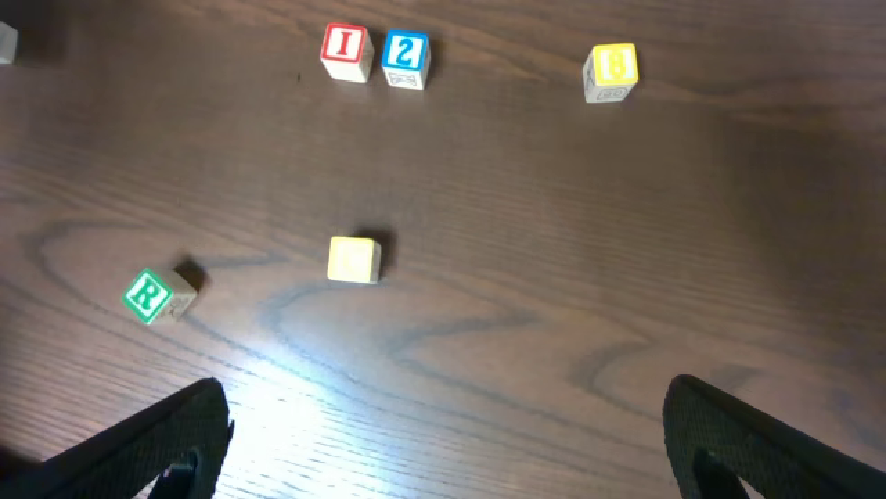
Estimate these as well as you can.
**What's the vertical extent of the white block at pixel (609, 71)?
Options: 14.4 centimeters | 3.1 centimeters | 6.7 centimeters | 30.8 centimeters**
3.1 centimeters

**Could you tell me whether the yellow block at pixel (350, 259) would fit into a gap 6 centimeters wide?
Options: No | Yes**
Yes

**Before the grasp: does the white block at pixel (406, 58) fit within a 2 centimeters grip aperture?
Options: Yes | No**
No

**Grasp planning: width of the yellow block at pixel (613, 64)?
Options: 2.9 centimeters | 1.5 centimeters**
2.9 centimeters

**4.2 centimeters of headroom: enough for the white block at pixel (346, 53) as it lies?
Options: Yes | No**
Yes

